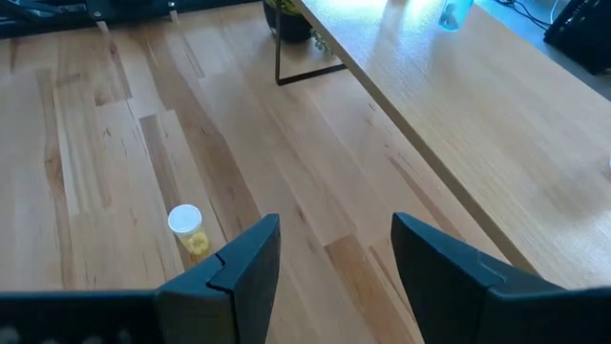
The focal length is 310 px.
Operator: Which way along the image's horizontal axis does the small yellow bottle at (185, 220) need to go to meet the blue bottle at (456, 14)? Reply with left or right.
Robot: right
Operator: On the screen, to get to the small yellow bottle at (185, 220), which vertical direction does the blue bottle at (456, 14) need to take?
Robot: down
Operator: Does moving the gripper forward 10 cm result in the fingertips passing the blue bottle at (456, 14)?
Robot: no
